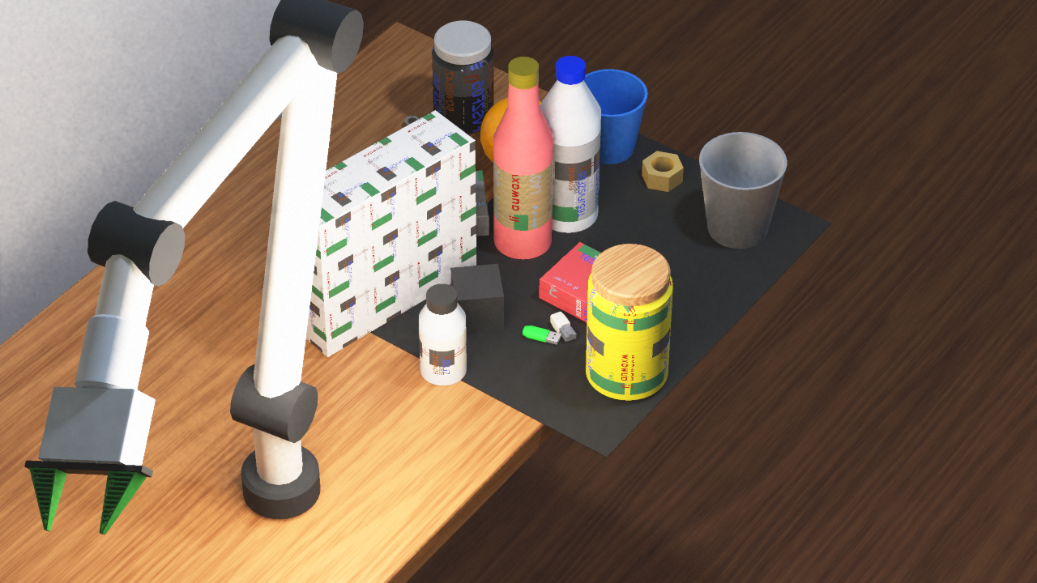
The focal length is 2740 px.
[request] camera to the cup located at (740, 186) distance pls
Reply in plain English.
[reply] In camera coordinates, the cup located at (740, 186) has a depth of 9.4 feet.
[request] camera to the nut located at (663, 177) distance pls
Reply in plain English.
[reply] In camera coordinates, the nut located at (663, 177) has a depth of 9.5 feet.
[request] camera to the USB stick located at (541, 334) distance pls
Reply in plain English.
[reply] In camera coordinates, the USB stick located at (541, 334) has a depth of 9.0 feet.
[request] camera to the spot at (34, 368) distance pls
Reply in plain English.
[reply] In camera coordinates, the spot at (34, 368) has a depth of 8.9 feet.
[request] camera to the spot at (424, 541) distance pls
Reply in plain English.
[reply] In camera coordinates, the spot at (424, 541) has a depth of 8.4 feet.
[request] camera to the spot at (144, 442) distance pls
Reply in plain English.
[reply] In camera coordinates, the spot at (144, 442) has a depth of 7.3 feet.
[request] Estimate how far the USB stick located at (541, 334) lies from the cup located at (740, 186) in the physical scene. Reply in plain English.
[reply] The segment joining the cup located at (740, 186) and the USB stick located at (541, 334) has a length of 0.9 feet.
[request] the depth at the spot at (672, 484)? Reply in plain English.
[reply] The spot at (672, 484) appears at a camera distance of 11.7 feet.
